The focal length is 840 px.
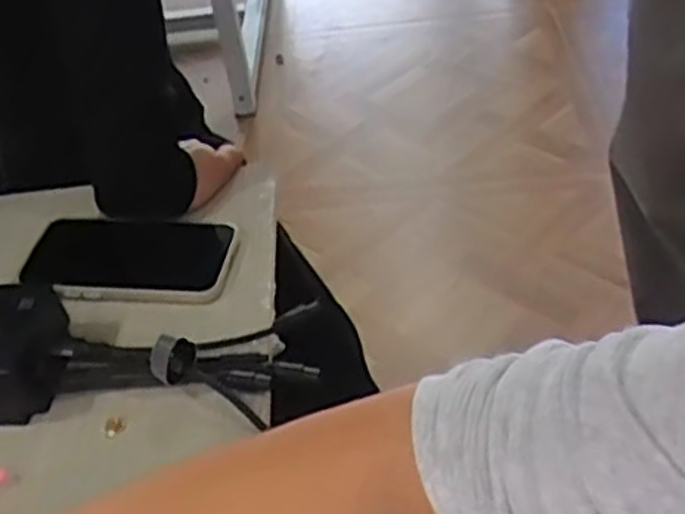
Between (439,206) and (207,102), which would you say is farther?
(207,102)

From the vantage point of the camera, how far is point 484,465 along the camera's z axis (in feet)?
1.025

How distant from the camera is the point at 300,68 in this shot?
2220 millimetres

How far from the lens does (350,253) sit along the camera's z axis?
1.664 m

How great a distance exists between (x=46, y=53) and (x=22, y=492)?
0.304m

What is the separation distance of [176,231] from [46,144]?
0.412ft

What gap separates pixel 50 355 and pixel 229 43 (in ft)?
5.347

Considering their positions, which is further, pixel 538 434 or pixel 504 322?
pixel 504 322

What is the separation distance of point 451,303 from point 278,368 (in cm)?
111.5

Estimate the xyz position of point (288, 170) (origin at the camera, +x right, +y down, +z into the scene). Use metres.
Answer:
(-0.119, -0.191, 1.856)

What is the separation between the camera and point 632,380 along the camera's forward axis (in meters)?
0.282

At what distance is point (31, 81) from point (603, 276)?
3.870 feet

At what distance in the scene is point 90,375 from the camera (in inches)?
20.00

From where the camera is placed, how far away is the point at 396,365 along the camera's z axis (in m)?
1.481

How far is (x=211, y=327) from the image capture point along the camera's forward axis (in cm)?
53.8

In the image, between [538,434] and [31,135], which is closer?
[538,434]

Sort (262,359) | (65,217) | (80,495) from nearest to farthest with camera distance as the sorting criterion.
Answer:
(80,495)
(262,359)
(65,217)

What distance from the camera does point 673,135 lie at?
0.649 metres

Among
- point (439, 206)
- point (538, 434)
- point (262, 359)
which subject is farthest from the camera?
point (439, 206)

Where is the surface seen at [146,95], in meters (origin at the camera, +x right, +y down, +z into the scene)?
(-0.139, -0.115, 0.596)

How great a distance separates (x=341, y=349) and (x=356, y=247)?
0.799 metres

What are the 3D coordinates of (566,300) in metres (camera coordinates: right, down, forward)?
(0.385, 0.075, 1.460)

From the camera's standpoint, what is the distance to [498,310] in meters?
1.548
